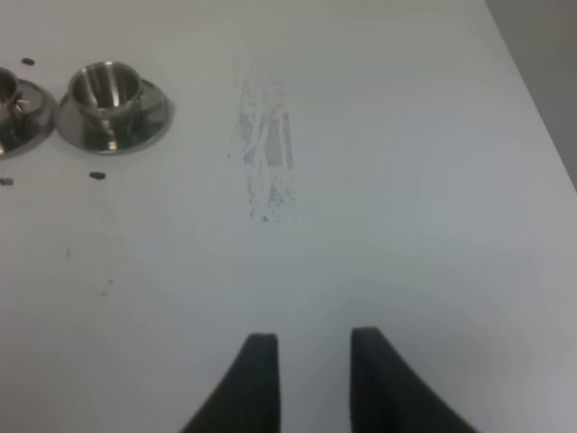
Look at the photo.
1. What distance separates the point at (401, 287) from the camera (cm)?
40.1 centimeters
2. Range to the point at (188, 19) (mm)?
573 millimeters
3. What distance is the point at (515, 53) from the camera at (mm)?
574 millimeters
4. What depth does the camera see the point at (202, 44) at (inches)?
21.7 inches
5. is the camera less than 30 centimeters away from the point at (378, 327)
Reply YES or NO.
NO
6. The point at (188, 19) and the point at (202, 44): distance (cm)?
4.4 centimeters
